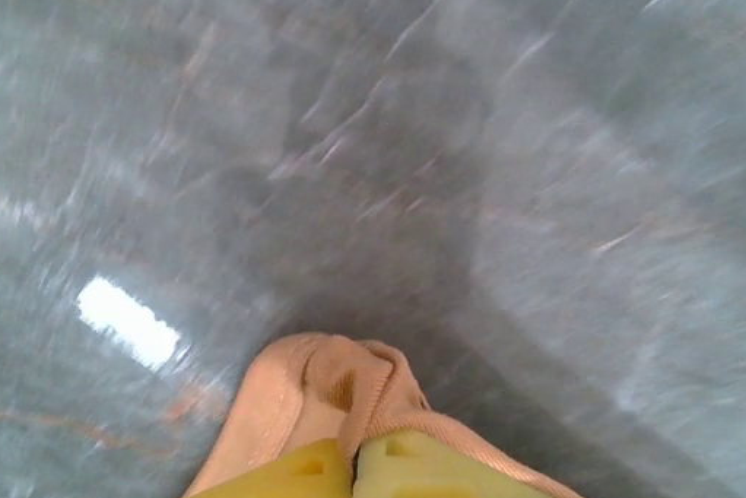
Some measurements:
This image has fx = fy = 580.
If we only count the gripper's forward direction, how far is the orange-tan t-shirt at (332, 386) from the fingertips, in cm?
1.6 cm
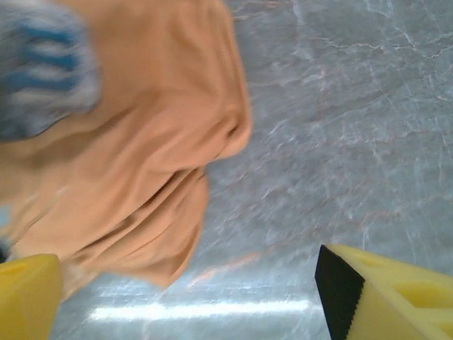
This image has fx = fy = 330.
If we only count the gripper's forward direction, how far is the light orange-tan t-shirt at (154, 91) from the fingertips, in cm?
13.5 cm
